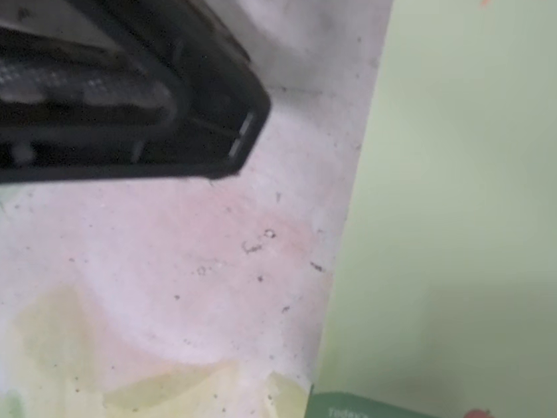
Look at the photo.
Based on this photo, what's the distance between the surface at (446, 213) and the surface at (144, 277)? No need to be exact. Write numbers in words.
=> Three inches.
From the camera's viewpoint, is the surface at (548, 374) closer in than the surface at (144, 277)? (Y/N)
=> Y.
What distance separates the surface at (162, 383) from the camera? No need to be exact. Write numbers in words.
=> Five inches.
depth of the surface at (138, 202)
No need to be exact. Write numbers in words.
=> Five inches.
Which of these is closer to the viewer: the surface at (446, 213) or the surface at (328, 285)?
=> The surface at (446, 213).
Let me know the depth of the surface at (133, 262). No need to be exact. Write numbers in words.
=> Five inches.
